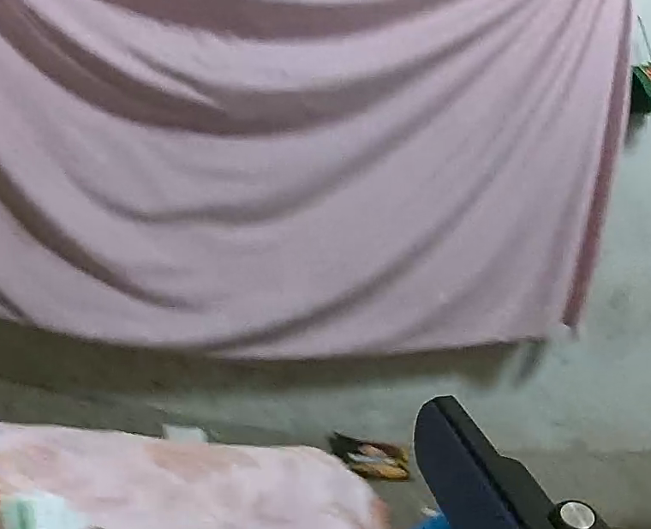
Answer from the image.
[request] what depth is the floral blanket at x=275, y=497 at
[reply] around 329 mm
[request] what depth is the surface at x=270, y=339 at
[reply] around 1097 mm
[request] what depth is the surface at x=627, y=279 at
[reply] around 1369 mm
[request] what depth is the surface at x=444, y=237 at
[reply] around 1127 mm
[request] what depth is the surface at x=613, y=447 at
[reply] around 1562 mm
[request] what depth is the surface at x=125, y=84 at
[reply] around 924 mm
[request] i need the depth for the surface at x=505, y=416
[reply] around 1407 mm
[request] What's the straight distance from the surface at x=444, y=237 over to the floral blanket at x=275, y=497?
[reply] around 874 mm
